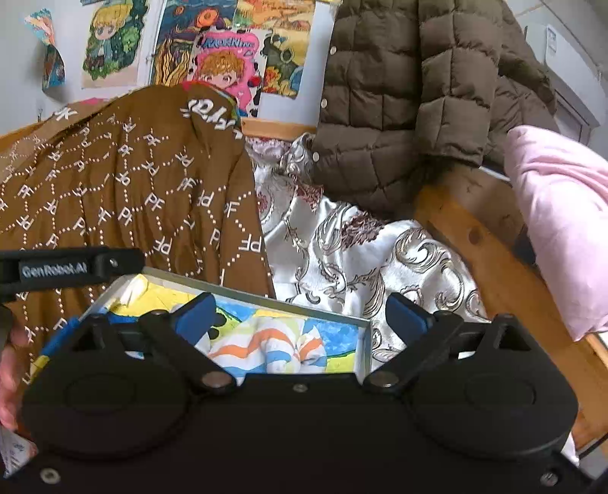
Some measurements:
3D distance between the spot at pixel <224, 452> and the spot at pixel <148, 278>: 50.1 centimeters.
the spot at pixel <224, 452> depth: 3.9 centimeters.
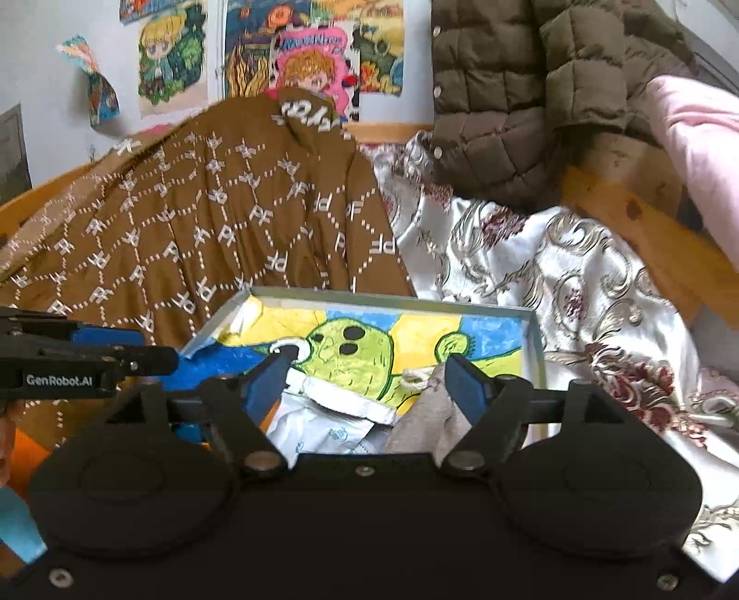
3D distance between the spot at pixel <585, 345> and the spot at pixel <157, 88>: 118.1 centimeters.
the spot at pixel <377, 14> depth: 70.1 centimeters.
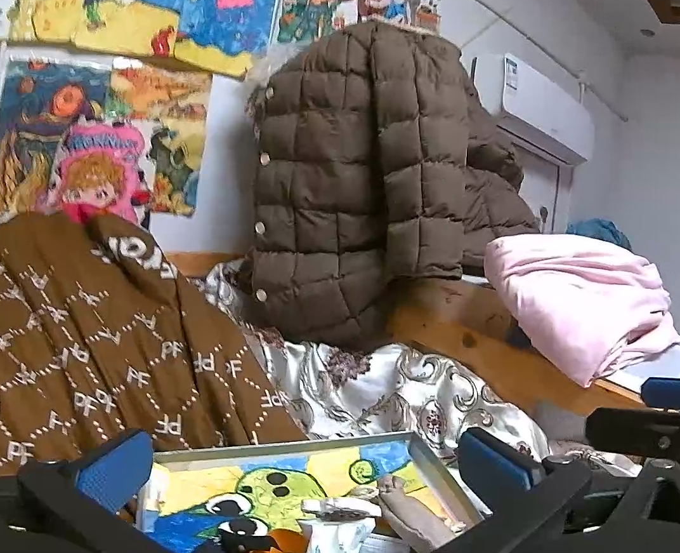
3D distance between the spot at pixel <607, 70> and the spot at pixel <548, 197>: 112.7 centimeters.
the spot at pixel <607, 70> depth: 241.0 centimeters.
